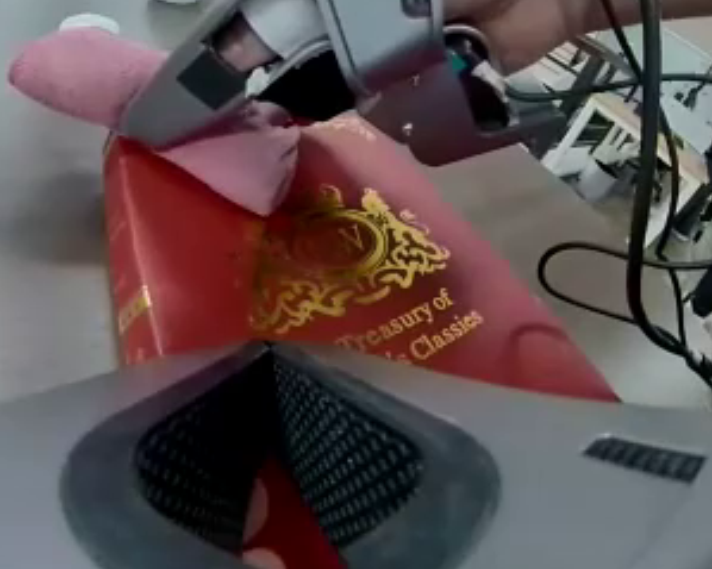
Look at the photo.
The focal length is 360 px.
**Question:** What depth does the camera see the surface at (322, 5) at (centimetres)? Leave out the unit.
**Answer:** 7.5

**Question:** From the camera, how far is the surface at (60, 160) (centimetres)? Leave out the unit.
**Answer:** 16.9

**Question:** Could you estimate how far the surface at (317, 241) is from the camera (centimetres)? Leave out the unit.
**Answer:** 16.2

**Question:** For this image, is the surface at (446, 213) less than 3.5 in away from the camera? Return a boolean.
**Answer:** False

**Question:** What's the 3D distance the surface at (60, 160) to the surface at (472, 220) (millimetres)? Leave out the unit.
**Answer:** 325

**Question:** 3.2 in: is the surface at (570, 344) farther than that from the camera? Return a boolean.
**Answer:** True

